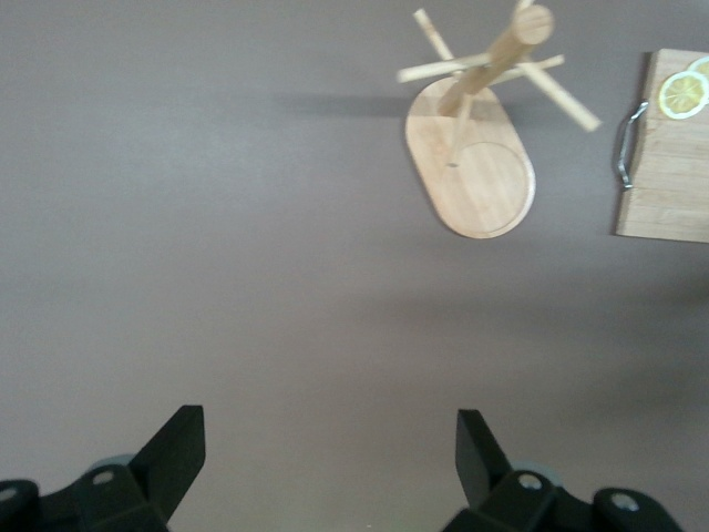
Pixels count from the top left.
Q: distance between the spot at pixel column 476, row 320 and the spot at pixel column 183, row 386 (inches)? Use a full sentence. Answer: As the crow flies, the spot at pixel column 476, row 320 to the spot at pixel column 183, row 386 is 17.5 inches.
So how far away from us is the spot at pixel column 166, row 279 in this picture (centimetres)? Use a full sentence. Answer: The spot at pixel column 166, row 279 appears at a camera distance of 60.7 centimetres.
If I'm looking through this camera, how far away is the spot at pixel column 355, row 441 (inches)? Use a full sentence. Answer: Relative to the camera, the spot at pixel column 355, row 441 sits at a depth of 25.8 inches.
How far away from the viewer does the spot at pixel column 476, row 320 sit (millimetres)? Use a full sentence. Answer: The range from the camera to the spot at pixel column 476, row 320 is 622 millimetres.
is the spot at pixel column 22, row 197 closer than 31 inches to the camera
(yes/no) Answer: Yes
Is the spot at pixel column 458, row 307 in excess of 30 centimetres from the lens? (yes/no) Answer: Yes
